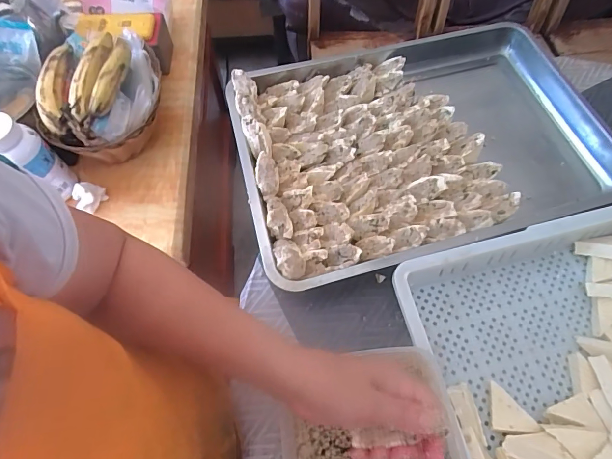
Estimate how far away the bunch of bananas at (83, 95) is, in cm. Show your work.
Edge pixels: (109, 32), (60, 140)
True size ≈ 19.7 cm
Size in pixels = sqrt((109 - 60)^2 + (140 - 32)^2) = 119 px
Focal length ≈ 390 px
Distance from the camera = focal length * true size / size in pixels = 390 * 19.7 / 119 = 64.6 cm
